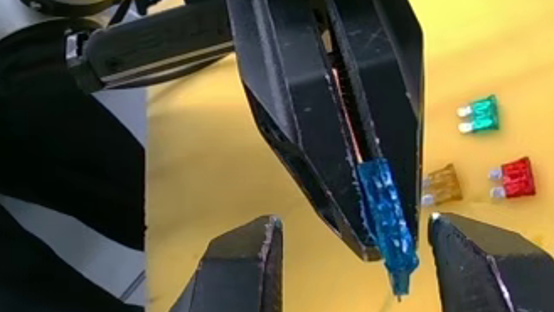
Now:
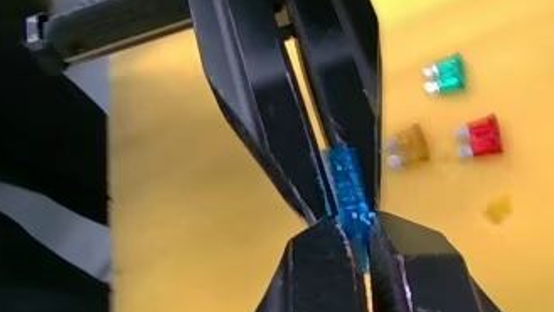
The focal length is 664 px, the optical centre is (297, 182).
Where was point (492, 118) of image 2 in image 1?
[526, 161]
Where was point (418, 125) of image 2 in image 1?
[452, 165]
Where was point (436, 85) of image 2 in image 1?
[471, 126]
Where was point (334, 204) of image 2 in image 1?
moved
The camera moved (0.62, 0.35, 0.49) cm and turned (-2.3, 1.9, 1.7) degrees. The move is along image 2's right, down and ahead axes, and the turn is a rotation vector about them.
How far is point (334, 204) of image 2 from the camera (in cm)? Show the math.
In image 1: it moved, so can't triangulate
Estimated depth ~ 11.0 cm
